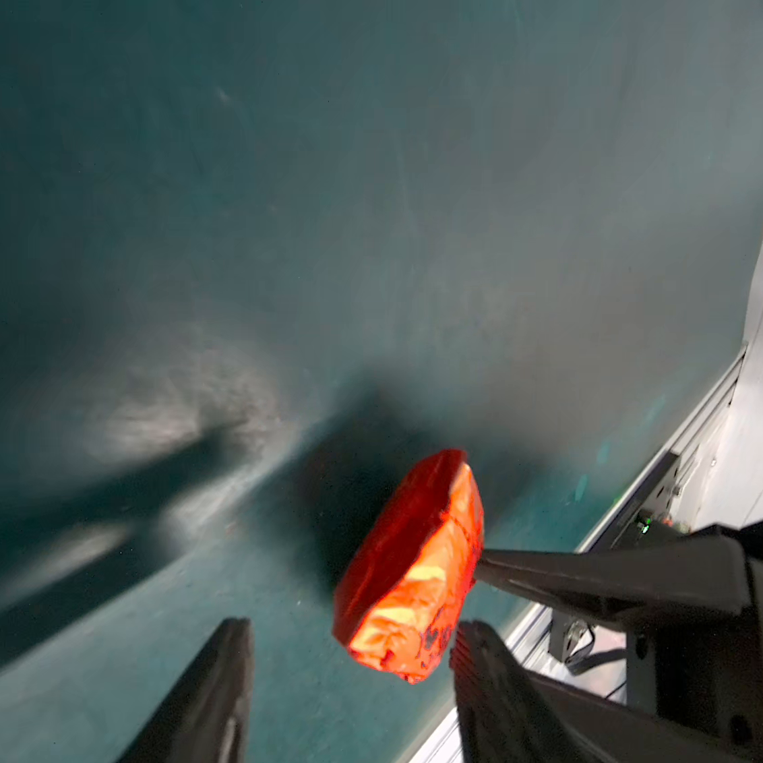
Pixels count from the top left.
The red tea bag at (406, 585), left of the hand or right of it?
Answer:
right
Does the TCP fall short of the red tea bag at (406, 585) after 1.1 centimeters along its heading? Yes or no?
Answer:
yes
